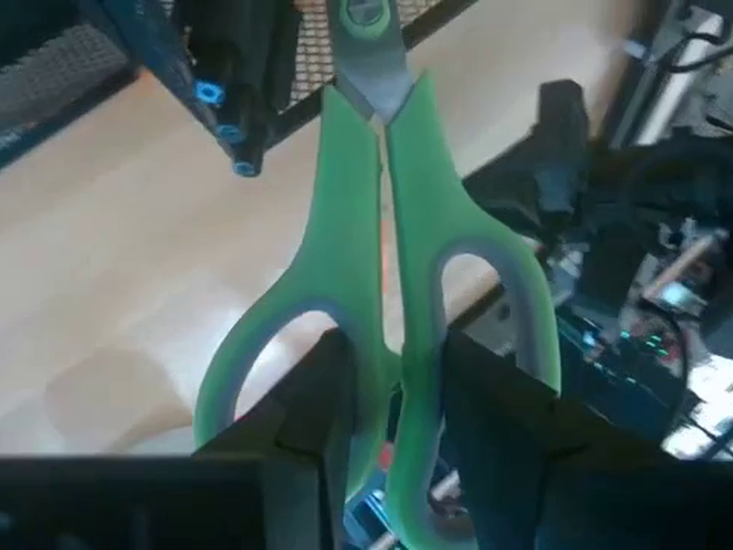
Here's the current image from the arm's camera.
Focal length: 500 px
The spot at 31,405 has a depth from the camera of 25.2 centimetres.
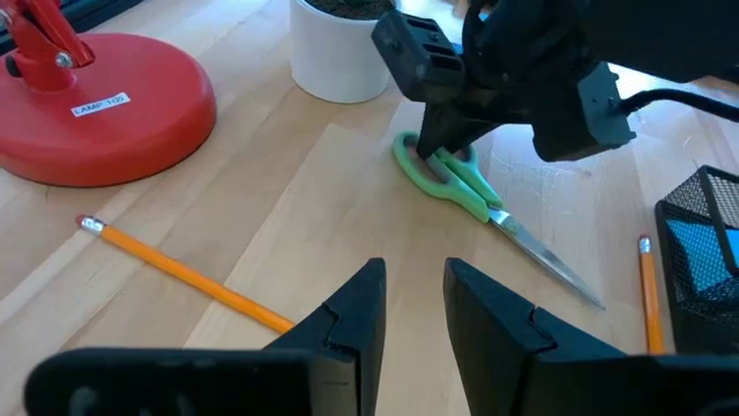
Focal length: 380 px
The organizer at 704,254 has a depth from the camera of 25.5 centimetres.
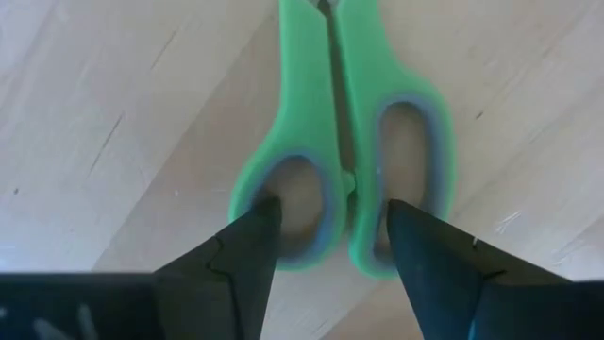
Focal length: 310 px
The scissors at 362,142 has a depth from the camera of 10.1 centimetres.
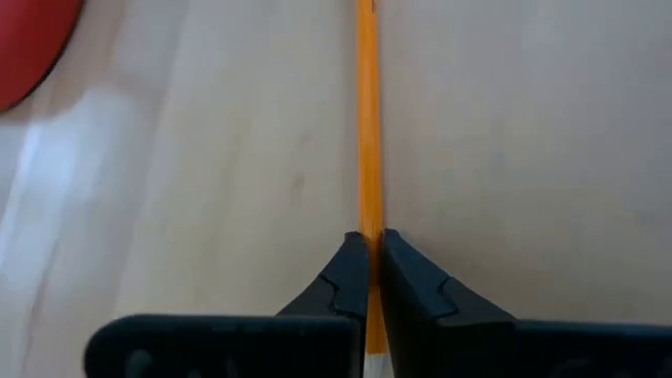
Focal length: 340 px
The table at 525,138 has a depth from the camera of 8.8 centimetres.
